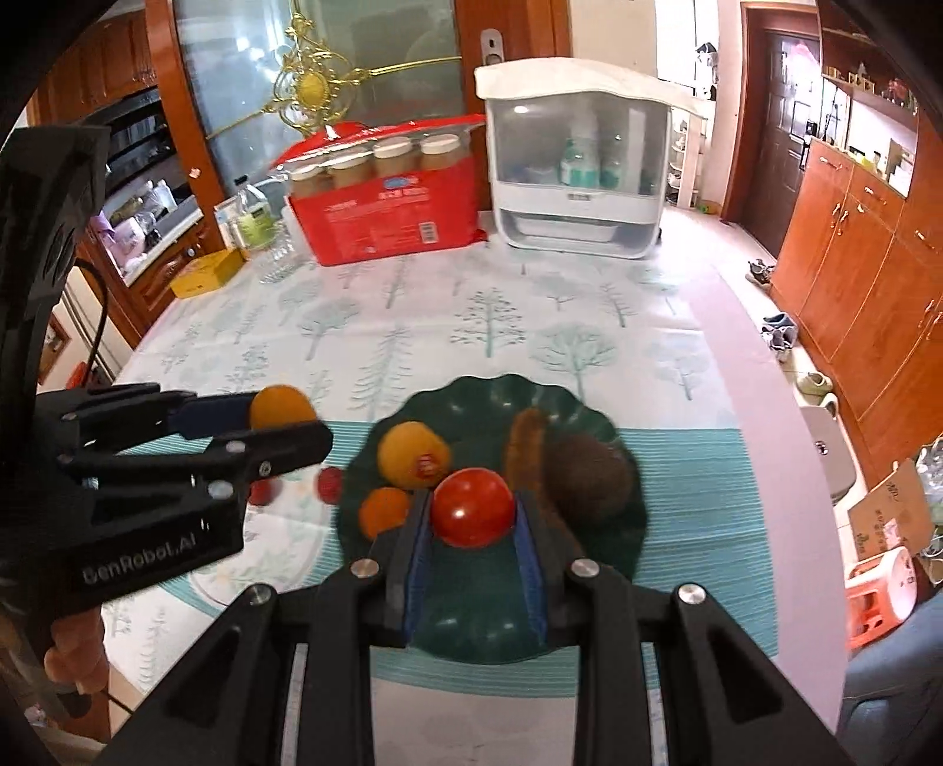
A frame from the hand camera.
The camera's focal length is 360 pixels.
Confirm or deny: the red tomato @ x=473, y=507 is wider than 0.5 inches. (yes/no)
Yes
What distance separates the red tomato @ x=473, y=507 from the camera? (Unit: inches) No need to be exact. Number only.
4
